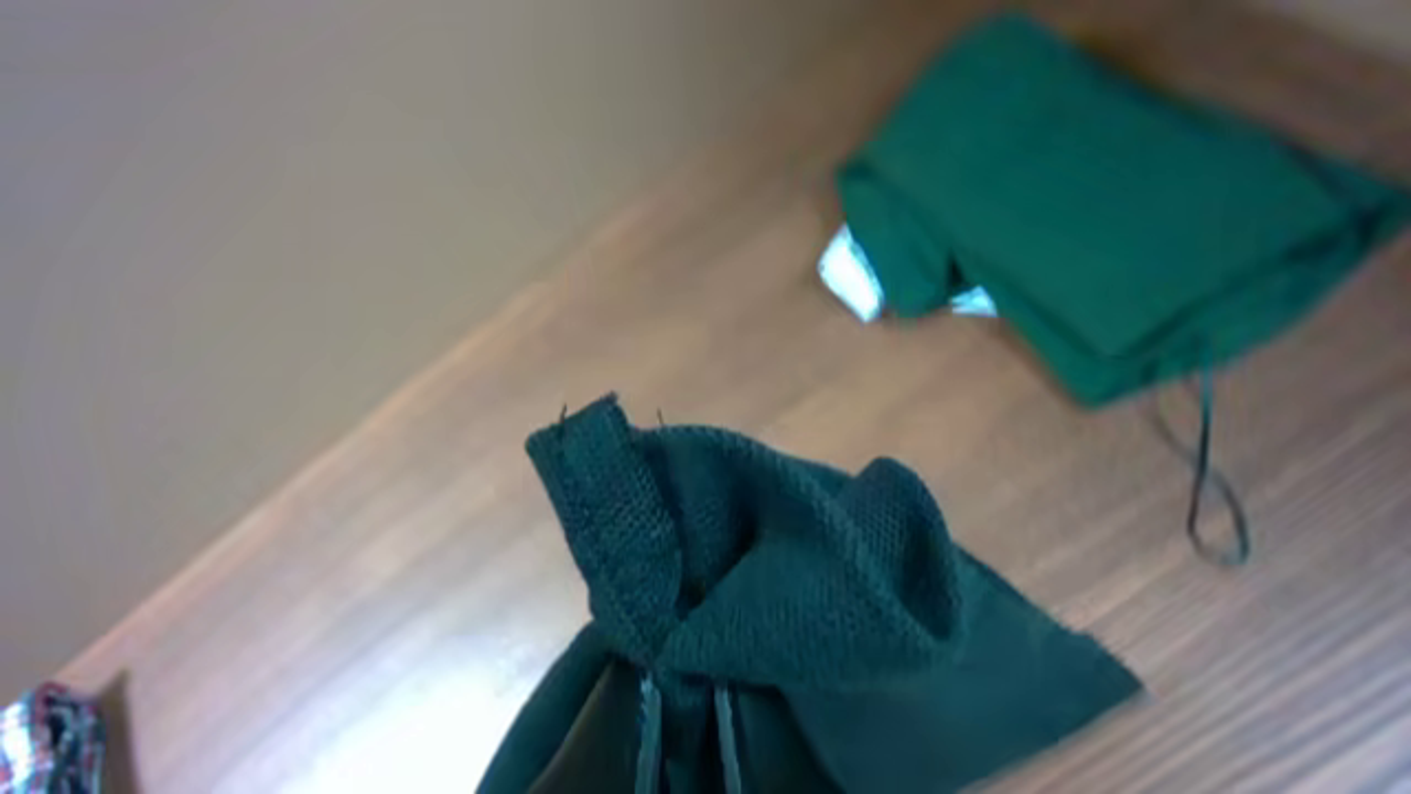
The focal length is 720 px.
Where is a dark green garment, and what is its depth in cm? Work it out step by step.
Location: (1154, 232)
Edges: (880, 130), (1292, 319)
Size in pixels = sqrt((1292 - 880)^2 + (319 - 130)^2) = 453 px
True size: about 27.9 cm
Distance = focal length * true size / size in pixels = 720 * 27.9 / 453 = 44.3 cm
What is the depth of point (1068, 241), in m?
0.439
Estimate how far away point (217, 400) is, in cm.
61.6
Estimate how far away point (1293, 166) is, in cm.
42.3
